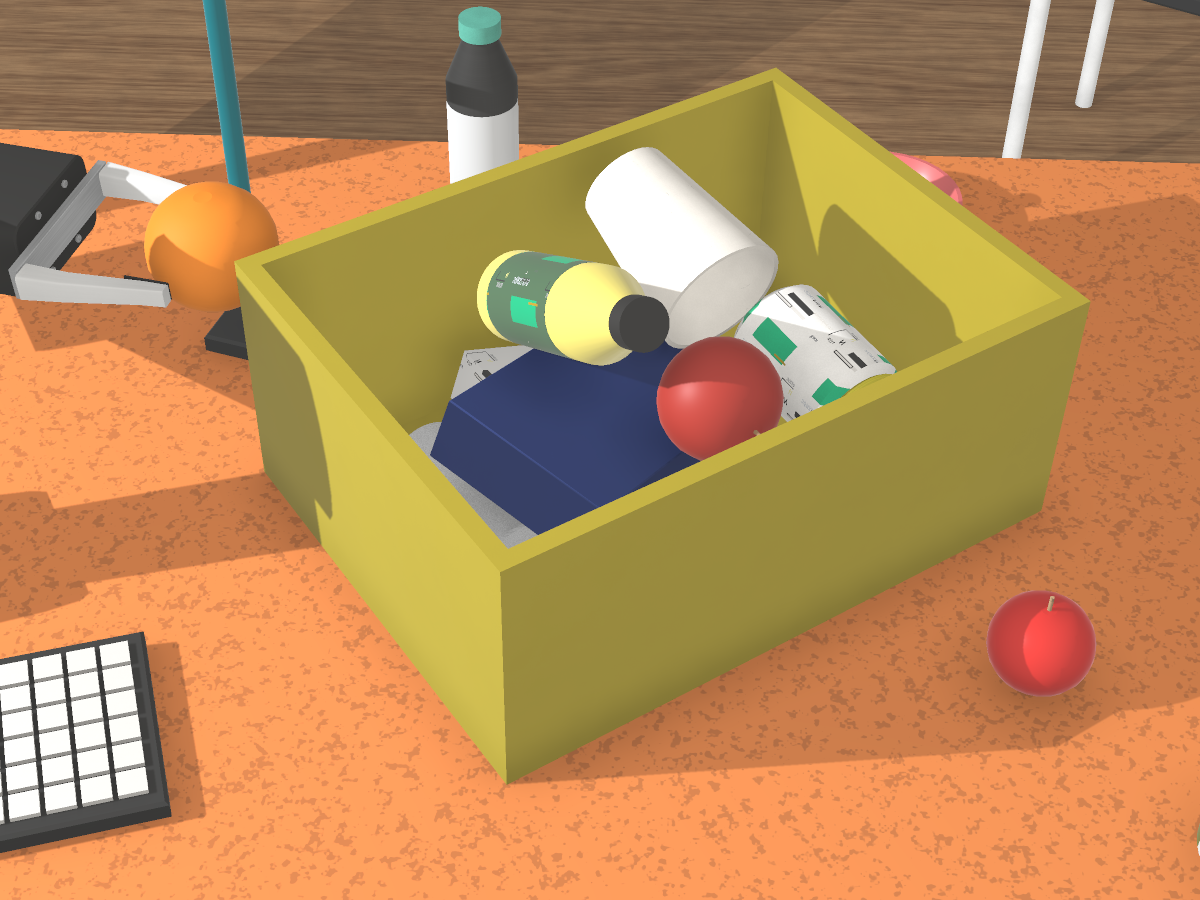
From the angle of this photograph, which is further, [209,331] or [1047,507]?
[209,331]

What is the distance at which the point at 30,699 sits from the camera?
1090 millimetres

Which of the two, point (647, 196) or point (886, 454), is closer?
point (886, 454)

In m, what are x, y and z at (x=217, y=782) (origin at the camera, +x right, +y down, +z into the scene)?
(-0.211, 0.184, 1.069)

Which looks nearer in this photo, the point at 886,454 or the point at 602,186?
the point at 886,454

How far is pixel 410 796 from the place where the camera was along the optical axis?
3.492ft

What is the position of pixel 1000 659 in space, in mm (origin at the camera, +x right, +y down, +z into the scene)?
(228, 119, 1101)

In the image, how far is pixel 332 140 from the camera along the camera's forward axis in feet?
5.033

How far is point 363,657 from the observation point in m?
1.138

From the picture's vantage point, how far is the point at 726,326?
1.218 m

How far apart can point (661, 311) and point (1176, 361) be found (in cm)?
48.7

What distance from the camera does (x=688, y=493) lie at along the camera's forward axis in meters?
1.007

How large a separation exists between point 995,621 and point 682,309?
0.914ft

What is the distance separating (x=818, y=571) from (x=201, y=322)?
499 mm

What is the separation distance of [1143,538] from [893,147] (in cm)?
203.6

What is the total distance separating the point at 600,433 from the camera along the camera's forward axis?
3.653 ft

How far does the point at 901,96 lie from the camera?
3288mm
